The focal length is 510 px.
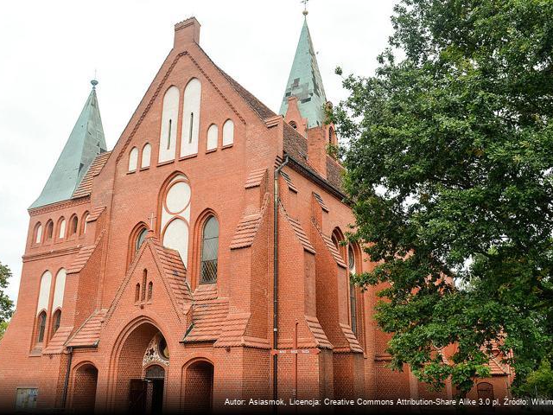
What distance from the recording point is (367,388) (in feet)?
67.7

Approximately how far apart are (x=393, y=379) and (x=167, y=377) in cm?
1021

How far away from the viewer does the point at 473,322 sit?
36.9ft

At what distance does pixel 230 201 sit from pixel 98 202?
261 inches

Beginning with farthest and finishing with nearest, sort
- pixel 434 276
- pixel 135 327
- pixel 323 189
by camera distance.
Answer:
pixel 323 189 → pixel 135 327 → pixel 434 276

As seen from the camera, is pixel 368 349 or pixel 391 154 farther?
pixel 368 349

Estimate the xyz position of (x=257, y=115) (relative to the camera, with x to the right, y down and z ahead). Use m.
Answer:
(-0.70, -3.32, 18.55)

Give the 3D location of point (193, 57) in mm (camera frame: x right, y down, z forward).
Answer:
(-3400, -6108, 20896)

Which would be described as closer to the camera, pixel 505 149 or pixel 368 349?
pixel 505 149

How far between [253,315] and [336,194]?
8.66 m

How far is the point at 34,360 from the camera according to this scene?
76.8ft

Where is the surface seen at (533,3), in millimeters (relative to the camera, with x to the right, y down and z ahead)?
(5483, -4361, 11076)

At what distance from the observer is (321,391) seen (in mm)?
14877

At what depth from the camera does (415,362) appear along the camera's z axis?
12115 mm

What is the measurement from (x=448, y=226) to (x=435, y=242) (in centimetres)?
152

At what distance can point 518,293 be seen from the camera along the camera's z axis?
11.0m

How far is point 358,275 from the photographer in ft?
51.2

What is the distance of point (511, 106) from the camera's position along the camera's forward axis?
12.3 m

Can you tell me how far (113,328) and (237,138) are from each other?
784 centimetres

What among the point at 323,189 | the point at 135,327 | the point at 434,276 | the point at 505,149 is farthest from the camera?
the point at 323,189

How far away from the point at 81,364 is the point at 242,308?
6.63 m

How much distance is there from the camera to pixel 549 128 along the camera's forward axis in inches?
416

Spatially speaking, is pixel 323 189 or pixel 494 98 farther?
pixel 323 189
